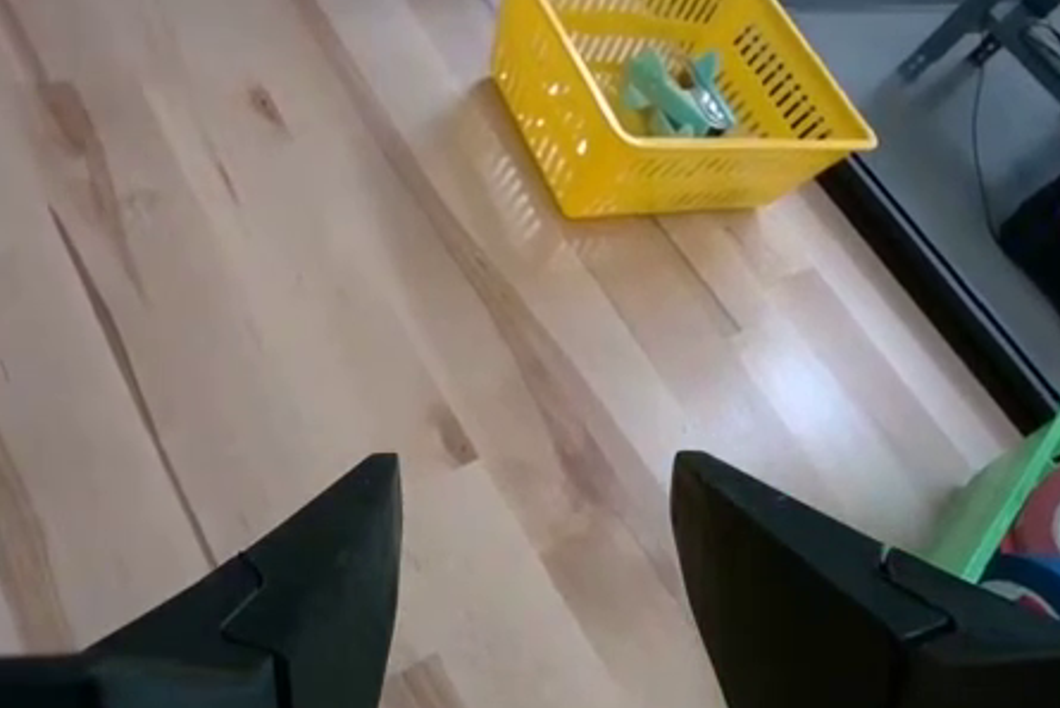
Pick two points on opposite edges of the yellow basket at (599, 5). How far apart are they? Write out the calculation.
Actual size ~ 15.5 cm
Opposite edges: (496, 78), (830, 78)
Size in pixels = 830 - 496 = 334 px
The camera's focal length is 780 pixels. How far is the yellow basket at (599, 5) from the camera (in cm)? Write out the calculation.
Depth = focal length * actual size / size in pixels = 780 * 15.5 / 334 = 36.2 cm
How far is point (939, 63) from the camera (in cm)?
299.3
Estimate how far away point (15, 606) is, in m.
0.178
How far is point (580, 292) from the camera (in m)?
0.303
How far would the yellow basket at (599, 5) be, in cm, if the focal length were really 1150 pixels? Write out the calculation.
Depth = focal length * actual size / size in pixels = 1150 * 15.5 / 334 = 53.4 cm
